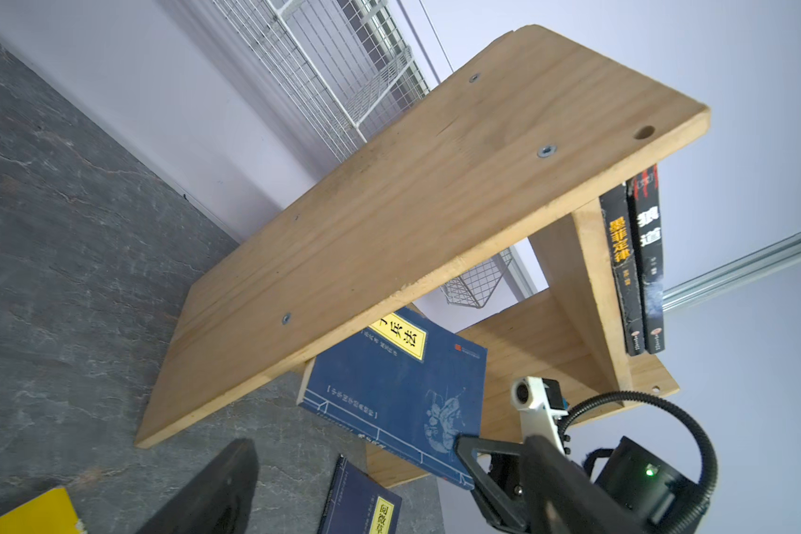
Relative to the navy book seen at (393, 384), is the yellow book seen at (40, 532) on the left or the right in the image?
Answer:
Left.
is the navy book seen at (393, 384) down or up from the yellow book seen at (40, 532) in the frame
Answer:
Up.
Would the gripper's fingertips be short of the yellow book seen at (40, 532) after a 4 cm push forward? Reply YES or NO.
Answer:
YES.
